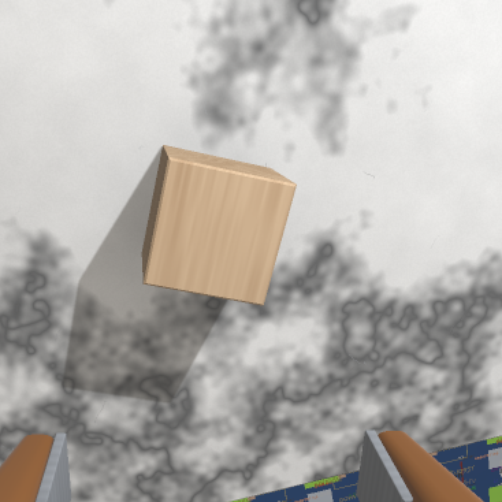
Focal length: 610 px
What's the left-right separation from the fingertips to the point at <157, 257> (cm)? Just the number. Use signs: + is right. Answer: -1.4
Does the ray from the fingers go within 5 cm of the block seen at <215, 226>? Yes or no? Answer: yes
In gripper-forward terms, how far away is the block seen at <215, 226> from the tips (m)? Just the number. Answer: 0.105
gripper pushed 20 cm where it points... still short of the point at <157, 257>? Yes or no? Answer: no
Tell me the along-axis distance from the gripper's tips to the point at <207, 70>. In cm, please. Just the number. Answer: 15.3
